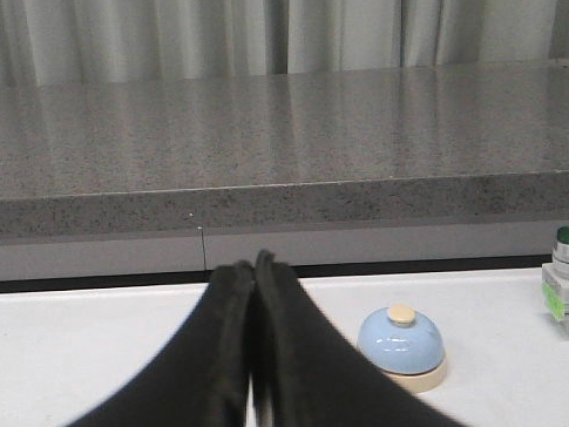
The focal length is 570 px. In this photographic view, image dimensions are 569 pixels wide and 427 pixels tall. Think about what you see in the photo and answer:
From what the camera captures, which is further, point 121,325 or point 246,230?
point 246,230

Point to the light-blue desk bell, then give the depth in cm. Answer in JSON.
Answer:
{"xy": [402, 346], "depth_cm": 40.8}

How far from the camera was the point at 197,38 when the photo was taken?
1090 mm

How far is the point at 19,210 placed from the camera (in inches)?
20.27

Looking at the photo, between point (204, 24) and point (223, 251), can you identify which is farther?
point (204, 24)

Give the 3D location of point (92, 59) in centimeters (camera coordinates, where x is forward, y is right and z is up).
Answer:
(112.5, -38.8, 31.1)

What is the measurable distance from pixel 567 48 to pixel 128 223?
1029mm

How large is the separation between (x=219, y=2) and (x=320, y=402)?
1122 millimetres

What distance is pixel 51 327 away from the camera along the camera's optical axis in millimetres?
494

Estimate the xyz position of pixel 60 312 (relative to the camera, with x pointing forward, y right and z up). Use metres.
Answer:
(0.515, -0.201, -0.088)

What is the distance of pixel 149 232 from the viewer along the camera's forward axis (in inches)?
20.87

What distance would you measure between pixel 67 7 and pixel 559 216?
3.123 feet

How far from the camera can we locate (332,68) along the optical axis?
3.766 feet

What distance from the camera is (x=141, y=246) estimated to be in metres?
0.534

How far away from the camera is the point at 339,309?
19.95 inches

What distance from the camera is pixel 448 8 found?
1084 millimetres

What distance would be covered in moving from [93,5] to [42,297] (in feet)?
2.396

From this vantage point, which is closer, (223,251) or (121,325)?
(121,325)
